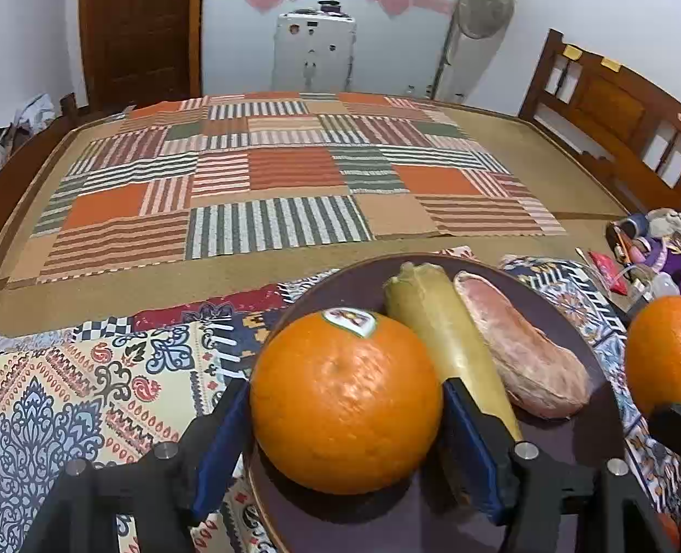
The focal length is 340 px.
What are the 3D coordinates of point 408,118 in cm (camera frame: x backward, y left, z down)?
(-96.1, -21.0, -49.9)

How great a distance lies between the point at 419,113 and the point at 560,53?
2.747ft

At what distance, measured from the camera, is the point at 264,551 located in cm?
10.1

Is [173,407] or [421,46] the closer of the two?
[173,407]

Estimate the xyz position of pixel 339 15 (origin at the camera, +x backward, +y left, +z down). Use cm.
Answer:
(-122.1, 1.3, -122.6)

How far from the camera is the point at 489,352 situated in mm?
136

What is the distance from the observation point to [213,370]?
15.8 centimetres

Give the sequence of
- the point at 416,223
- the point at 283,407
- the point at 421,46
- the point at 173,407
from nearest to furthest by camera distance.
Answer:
1. the point at 283,407
2. the point at 173,407
3. the point at 416,223
4. the point at 421,46

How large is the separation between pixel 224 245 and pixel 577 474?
491 mm

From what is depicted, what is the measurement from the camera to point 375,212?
22.73 inches

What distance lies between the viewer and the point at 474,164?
2.624 feet

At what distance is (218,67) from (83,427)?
76.15 inches

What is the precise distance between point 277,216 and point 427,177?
354 millimetres

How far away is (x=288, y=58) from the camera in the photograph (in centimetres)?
130.4

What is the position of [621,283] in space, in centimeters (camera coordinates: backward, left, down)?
(-56.7, -63.7, 0.4)

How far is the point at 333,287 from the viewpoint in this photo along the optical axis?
172mm

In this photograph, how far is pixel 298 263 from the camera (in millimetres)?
472

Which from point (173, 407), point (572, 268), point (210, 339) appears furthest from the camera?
point (572, 268)

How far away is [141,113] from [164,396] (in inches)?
41.45

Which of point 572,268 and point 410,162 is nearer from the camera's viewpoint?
point 572,268

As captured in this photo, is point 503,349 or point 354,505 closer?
point 354,505

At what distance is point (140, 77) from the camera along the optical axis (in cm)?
177.4

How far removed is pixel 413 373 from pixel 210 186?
0.586 meters
